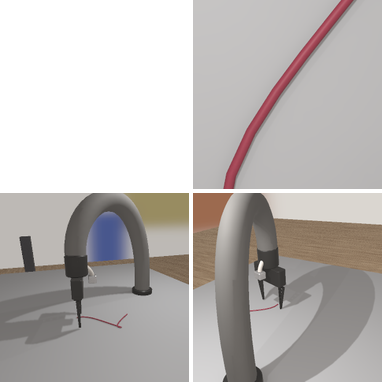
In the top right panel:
1. Is pixel (278, 42) more distant from the camera than 0.17 m?
A) Yes
B) No
B
2. Find the distance between pixel (220, 187) and the camera.
A) 0.321 m
B) 0.195 m
C) 0.119 m
C
3. How distant is pixel (278, 42) from pixel (292, 87)?
A) 0.039 m
B) 0.019 m
B
4. How much distance separates the camera from pixel (292, 87)?
A) 0.046 m
B) 0.076 m
C) 0.208 m
D) 0.125 m
D
5. I need to know: is pixel (323, 171) over 0.1 m from the camera?
A) Yes
B) No
A
6. What's the range from the camera to pixel (241, 103)?
A) 0.075 m
B) 0.122 m
C) 0.198 m
B
7. Distance of pixel (323, 171) relative to pixel (241, 103)?
A) 0.020 m
B) 0.005 m
C) 0.010 m
D) 0.041 m
D
